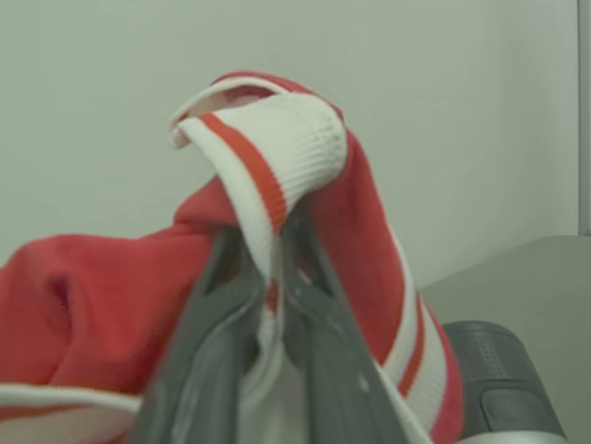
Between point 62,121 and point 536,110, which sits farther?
point 536,110

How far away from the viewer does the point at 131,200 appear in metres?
0.620

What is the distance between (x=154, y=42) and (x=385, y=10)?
18.78 inches

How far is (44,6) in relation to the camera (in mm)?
525

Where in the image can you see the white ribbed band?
[271, 153]

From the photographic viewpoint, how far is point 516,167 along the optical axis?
1.289m

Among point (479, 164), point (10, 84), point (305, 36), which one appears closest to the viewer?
point (10, 84)

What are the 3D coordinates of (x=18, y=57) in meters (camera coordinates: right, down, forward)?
(-0.297, -0.177, 0.513)

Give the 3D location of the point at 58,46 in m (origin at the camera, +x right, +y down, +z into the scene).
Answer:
(-0.266, -0.197, 0.540)

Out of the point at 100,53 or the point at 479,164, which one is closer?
the point at 100,53

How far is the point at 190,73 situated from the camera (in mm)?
660

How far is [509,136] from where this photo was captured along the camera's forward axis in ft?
4.121

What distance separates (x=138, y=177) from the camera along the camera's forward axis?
623 mm

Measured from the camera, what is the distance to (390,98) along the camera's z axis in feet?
3.099

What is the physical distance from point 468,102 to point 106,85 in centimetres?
81.4

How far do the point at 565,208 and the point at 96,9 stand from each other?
129.7cm

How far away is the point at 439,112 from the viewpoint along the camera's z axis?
1.052m

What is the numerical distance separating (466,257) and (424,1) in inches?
21.76
